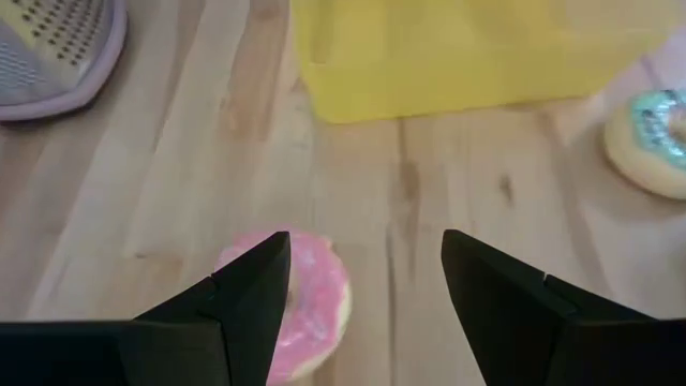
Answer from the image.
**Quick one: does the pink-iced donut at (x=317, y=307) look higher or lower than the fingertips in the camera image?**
lower

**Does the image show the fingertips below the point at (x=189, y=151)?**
yes

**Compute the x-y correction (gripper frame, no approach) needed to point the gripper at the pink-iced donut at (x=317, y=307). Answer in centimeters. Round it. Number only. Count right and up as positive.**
[-2, -6]

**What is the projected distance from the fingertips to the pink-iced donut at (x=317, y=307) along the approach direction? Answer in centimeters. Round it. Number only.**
5

